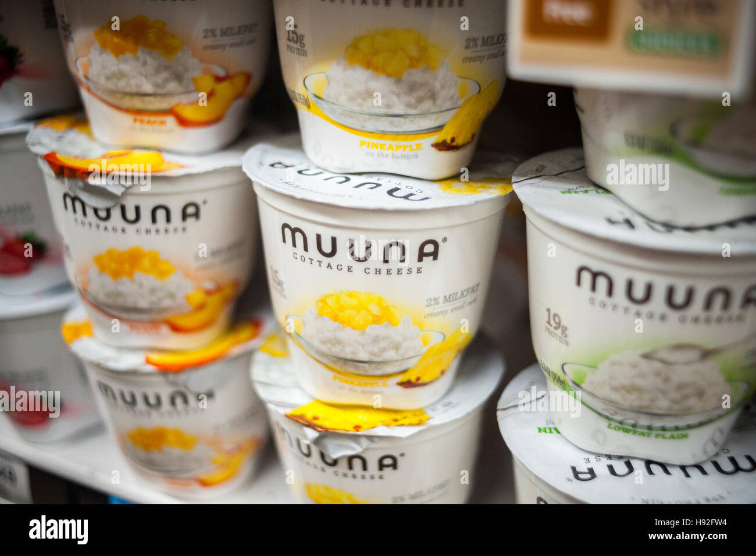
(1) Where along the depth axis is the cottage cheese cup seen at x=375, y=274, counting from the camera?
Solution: 33.4 centimeters
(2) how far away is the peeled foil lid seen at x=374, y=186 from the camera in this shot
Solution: 34.2 centimeters
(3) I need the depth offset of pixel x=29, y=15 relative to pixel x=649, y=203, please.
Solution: 9.9 centimeters
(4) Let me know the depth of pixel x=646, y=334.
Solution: 30.0 centimeters
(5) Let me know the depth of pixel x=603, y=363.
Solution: 31.2 centimeters
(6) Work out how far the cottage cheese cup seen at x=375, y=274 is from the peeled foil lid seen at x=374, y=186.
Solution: 3.2 centimeters
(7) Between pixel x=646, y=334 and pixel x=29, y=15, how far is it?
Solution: 27.7 centimeters
